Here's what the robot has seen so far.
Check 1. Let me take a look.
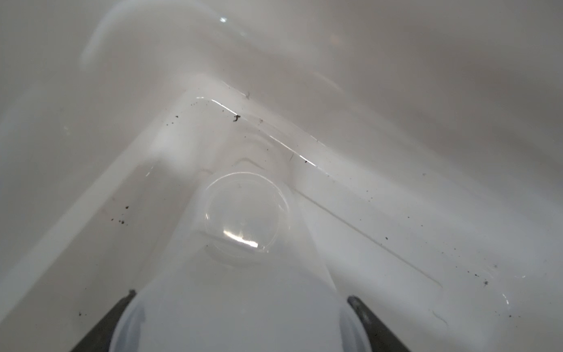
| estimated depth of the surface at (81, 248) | 170 millimetres |
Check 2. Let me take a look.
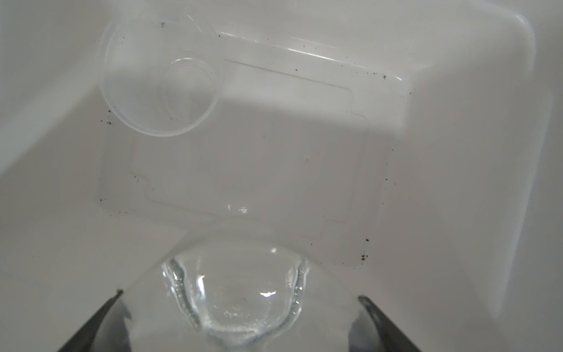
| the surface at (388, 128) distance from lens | 271 millimetres |
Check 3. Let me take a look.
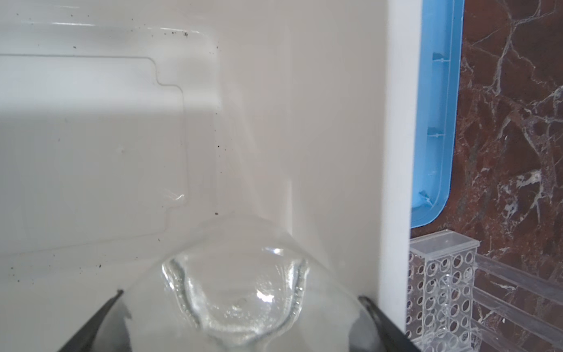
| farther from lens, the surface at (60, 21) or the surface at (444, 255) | the surface at (444, 255) |
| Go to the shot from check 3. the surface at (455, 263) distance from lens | 353 millimetres |
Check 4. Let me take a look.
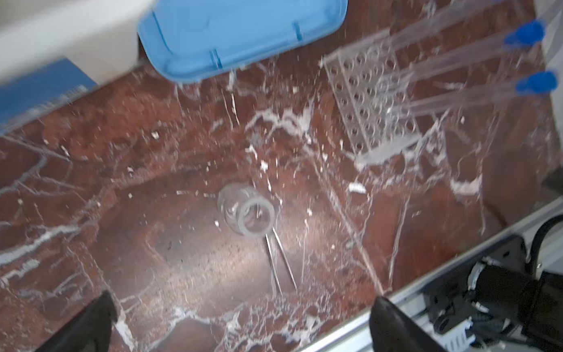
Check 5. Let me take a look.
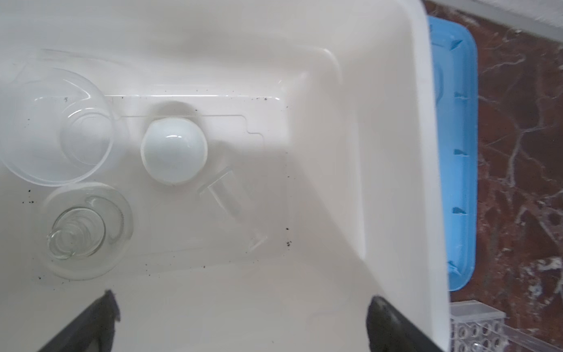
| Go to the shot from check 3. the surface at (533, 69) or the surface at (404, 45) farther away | the surface at (533, 69) |
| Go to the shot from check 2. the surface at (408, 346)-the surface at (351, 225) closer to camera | the surface at (408, 346) |
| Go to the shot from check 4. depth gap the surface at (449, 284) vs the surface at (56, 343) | 375 millimetres |
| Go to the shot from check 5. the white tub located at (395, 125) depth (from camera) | 196 millimetres |
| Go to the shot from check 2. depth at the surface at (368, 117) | 267 millimetres |
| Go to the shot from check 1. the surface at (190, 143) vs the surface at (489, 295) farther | the surface at (489, 295) |
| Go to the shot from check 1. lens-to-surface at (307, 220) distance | 195 millimetres |
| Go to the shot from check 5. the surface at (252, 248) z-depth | 318 millimetres |
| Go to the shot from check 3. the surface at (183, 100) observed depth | 215 millimetres |
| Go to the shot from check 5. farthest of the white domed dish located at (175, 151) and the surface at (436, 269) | the white domed dish located at (175, 151) |
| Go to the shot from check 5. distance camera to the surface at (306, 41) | 216 millimetres |
